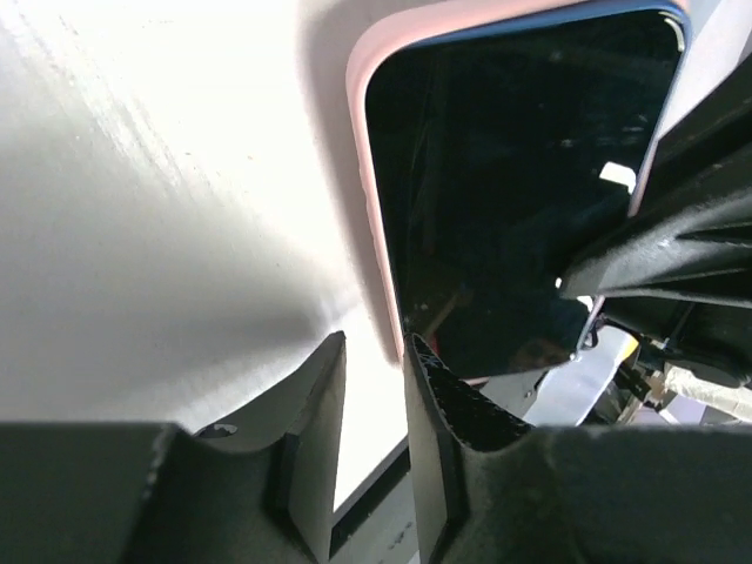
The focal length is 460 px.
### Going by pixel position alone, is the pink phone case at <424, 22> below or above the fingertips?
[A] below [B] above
B

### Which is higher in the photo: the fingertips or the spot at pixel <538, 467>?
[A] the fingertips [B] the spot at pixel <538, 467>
A

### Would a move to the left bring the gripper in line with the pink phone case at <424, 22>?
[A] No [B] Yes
A

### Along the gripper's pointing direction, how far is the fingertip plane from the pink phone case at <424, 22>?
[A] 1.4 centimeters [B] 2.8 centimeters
A

